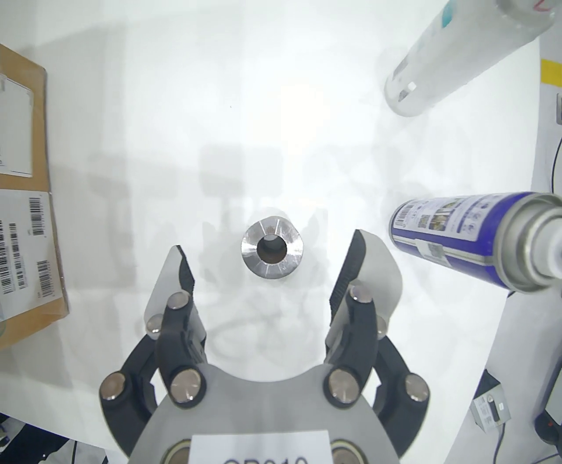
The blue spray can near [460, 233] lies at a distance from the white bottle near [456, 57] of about 0.09 metres.
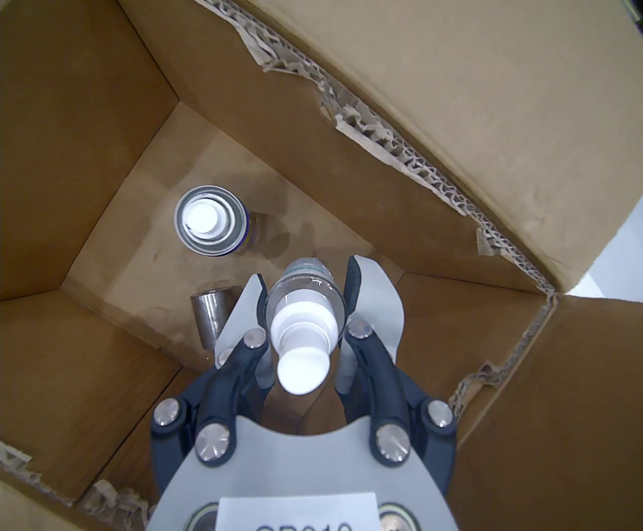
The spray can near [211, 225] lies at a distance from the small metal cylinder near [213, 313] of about 0.11 metres.
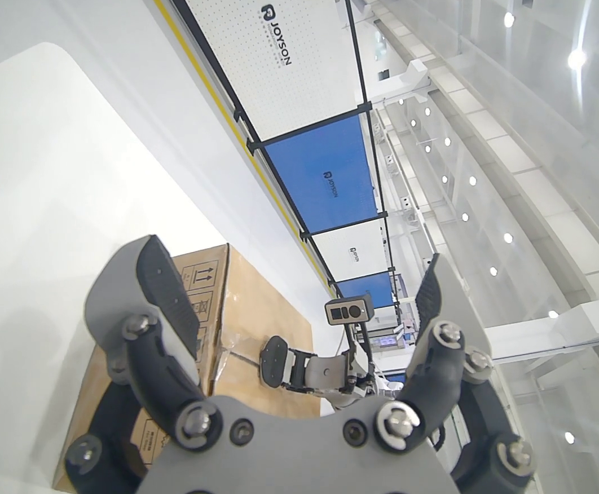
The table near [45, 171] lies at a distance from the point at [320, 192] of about 2.80 metres.
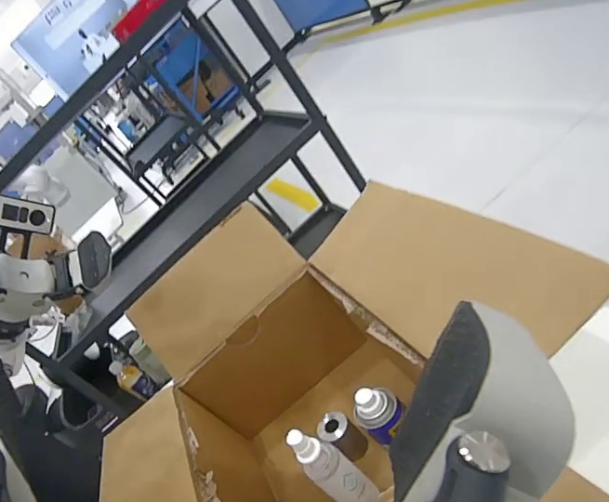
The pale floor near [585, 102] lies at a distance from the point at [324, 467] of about 1.79 metres.
